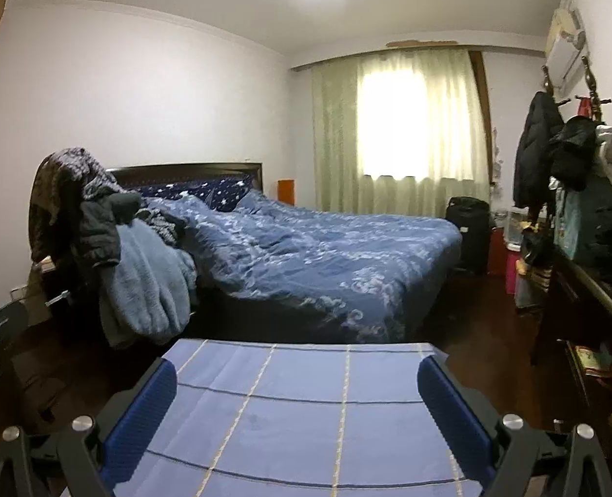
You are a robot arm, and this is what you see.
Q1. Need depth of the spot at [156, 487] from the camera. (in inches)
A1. 9.6

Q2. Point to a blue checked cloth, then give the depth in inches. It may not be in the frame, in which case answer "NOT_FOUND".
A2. [298, 438], 13.9 inches

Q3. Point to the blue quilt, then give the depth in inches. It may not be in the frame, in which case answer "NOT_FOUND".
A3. [322, 262], 38.1 inches

